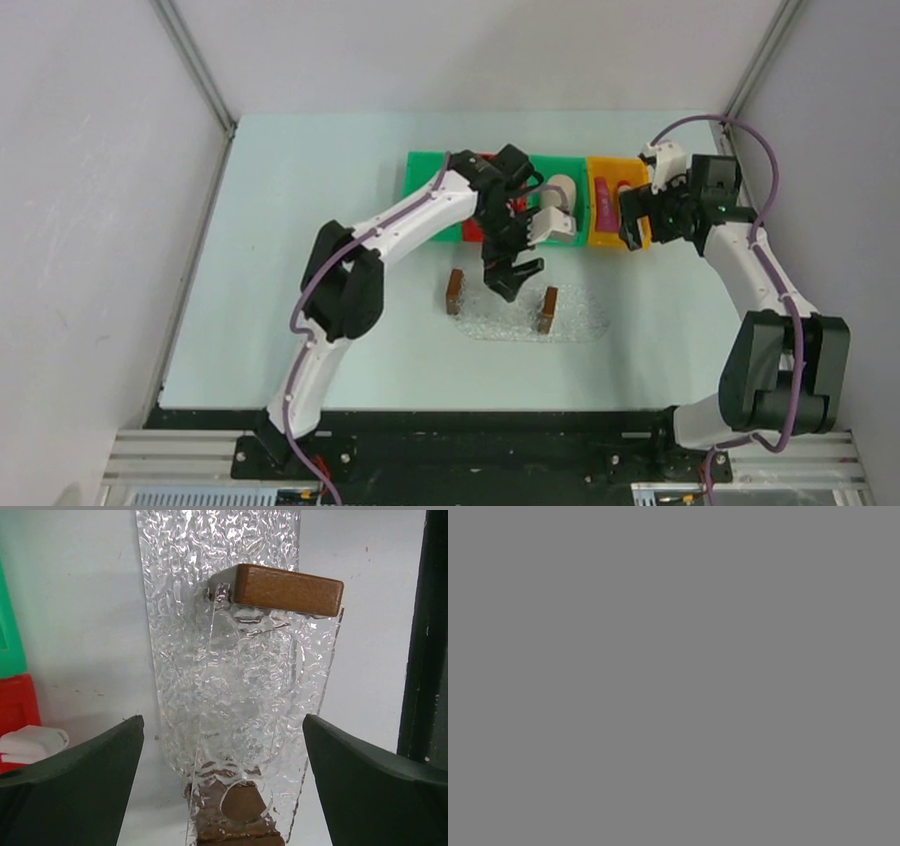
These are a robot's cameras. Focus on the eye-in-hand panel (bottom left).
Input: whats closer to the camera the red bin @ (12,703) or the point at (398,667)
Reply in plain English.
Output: The red bin @ (12,703) is closest.
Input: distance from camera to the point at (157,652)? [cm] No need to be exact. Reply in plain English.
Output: Its depth is about 21 cm.
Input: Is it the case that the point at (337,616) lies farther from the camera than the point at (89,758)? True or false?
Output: True.
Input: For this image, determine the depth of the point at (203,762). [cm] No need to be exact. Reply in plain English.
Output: It's 17 cm away.
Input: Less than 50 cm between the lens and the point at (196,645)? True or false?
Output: True.
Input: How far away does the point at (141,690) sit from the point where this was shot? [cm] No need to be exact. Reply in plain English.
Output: Somewhere near 21 cm.
